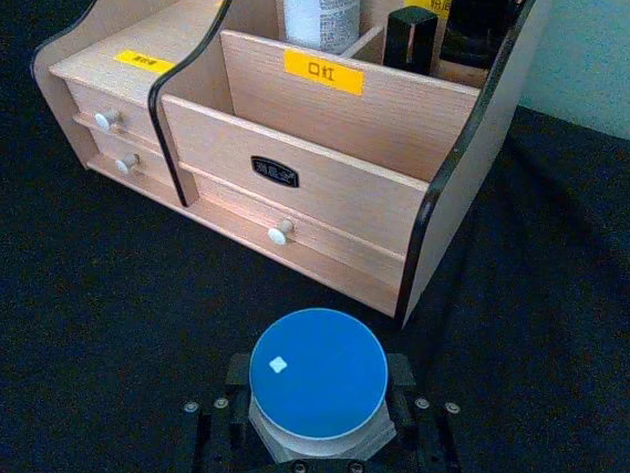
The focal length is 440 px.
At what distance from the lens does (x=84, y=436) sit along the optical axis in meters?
0.21

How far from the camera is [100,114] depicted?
0.28 m

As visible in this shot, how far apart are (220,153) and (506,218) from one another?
0.616ft

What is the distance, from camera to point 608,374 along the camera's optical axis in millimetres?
219

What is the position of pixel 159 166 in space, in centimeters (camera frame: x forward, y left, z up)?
(30.1, 10.9, 4.9)

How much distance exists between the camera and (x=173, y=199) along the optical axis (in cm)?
30.5

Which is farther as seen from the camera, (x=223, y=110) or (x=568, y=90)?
(x=568, y=90)

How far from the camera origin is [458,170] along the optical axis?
192 millimetres

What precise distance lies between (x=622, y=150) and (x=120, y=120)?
0.36 metres

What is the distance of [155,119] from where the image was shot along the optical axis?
9.65 inches

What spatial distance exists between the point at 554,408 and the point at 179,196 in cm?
24.4

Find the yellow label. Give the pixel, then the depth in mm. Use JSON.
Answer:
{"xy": [322, 71], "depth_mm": 239}

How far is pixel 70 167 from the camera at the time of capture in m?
0.35

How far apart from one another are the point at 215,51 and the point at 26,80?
31.5 cm

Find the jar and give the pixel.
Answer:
(318,372)

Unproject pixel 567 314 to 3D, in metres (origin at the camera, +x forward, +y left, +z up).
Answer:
(0.241, -0.137, -0.042)

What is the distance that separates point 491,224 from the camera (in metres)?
0.29

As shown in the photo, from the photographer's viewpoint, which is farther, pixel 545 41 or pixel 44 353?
pixel 545 41

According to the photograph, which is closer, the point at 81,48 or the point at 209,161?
the point at 209,161
